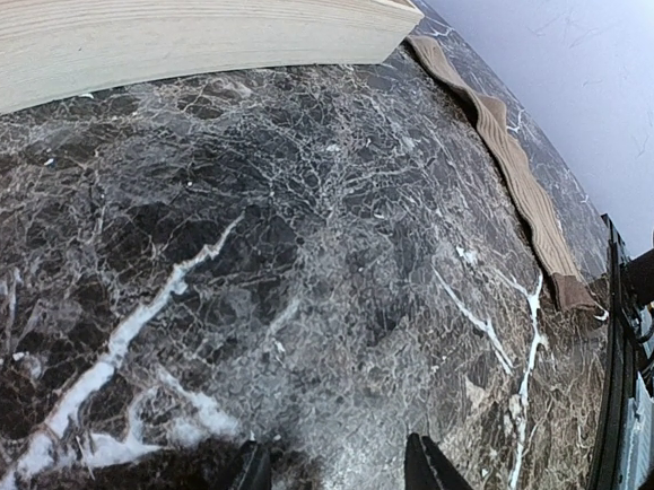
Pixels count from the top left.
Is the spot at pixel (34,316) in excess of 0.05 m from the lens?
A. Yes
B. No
A. Yes
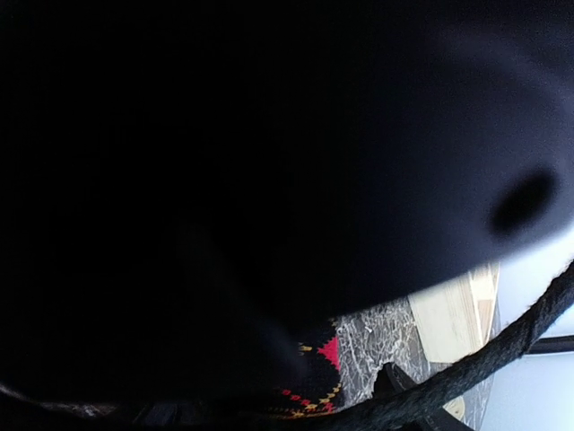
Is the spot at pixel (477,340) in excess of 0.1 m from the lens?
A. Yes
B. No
A. Yes
